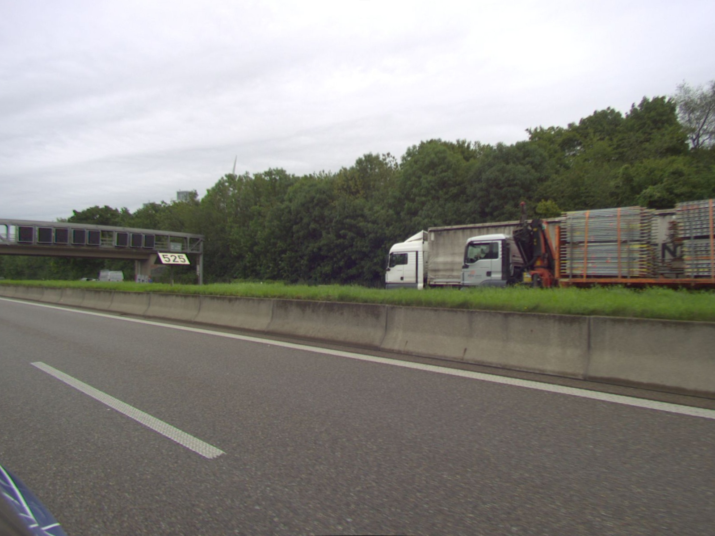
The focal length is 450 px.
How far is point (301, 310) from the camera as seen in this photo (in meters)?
9.85

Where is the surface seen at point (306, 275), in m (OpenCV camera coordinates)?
(-6.72, 0.94, 58.92)

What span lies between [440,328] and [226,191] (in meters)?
72.9

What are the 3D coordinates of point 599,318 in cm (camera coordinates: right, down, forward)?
(318, 64, 581)

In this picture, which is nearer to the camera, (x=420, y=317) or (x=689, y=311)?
(x=689, y=311)

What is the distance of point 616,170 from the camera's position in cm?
3616

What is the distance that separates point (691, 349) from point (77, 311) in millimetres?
21334

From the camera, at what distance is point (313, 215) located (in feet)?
177

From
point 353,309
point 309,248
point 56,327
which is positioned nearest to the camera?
point 353,309

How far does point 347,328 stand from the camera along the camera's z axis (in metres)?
8.86

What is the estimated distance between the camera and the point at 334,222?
5290 cm

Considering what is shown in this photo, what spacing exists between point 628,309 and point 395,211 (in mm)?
41427

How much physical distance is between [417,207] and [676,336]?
129ft

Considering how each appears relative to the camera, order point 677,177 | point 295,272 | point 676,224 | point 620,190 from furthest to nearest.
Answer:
point 295,272 → point 620,190 → point 677,177 → point 676,224

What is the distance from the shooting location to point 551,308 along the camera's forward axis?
6438mm

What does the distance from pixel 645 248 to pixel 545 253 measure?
288cm

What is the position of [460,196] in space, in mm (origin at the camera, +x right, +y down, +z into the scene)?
(10358, -6999, 44860)

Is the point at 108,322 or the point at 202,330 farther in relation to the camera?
the point at 108,322

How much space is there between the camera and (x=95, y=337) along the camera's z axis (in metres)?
11.0

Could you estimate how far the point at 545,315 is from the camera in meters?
6.31

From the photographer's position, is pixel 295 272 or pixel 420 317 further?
pixel 295 272

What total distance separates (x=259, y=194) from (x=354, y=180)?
20.0 metres

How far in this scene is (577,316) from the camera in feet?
19.6
